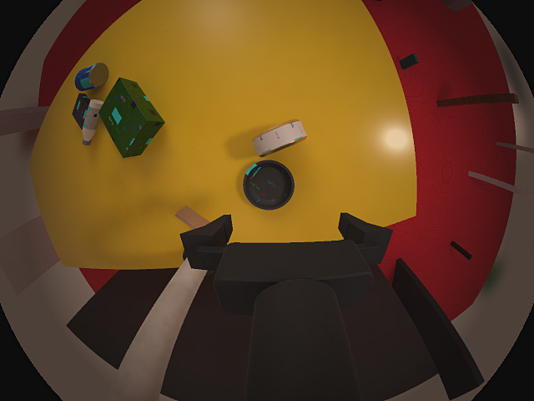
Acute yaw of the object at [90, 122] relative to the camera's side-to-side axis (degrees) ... 57
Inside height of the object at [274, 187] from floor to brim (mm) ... 16
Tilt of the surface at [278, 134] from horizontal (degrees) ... 0
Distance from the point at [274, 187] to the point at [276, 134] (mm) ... 126
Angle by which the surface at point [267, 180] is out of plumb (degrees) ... 90
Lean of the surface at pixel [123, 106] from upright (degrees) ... 90
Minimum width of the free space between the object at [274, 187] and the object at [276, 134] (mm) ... 9
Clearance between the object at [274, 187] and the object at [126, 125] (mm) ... 213
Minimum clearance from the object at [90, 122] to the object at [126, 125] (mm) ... 59
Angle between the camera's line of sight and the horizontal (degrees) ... 72
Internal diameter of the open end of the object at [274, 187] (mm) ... 84
